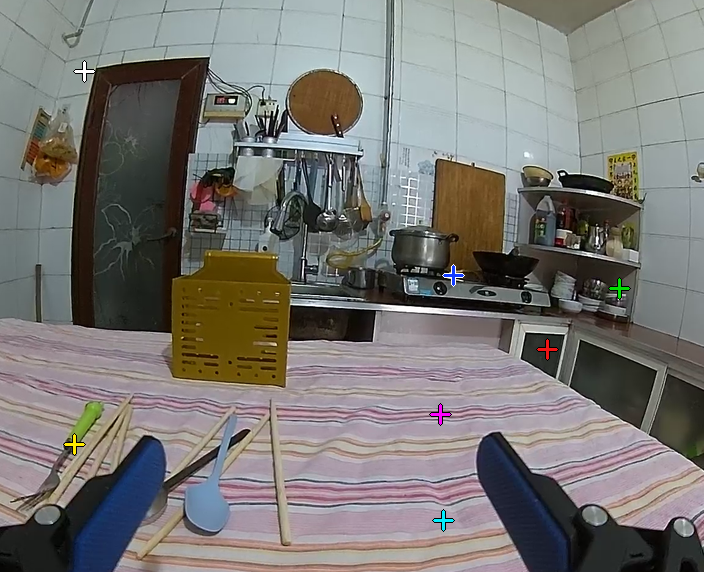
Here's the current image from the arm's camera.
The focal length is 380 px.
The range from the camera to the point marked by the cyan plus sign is 0.22 m.
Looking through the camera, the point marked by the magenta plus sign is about 0.40 m away.
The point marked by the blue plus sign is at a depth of 1.64 m.
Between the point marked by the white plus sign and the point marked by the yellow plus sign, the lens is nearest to the point marked by the yellow plus sign.
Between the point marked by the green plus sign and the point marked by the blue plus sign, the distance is 1.00 m.
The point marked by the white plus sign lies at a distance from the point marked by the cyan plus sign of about 2.35 m.
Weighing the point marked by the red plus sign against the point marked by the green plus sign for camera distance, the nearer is the point marked by the red plus sign.
